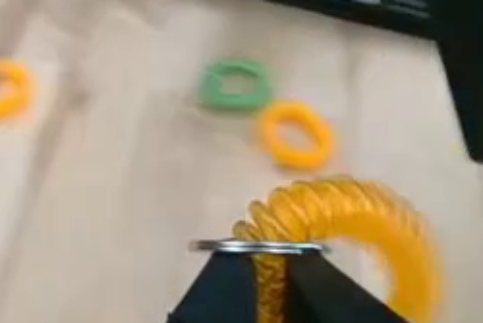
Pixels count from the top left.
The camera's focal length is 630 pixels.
Prompt: For the shortest reach from an image edge to the orange keychain at (x=8, y=72), should the arm enter from the right or left edge? Return JSON.
Response: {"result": "left"}

Prompt: Which way, left or right in the image, would the green keychain at (x=223, y=99) be shoved if the orange keychain at (x=8, y=72) were pushed straight into it? Return JSON.
Response: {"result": "right"}

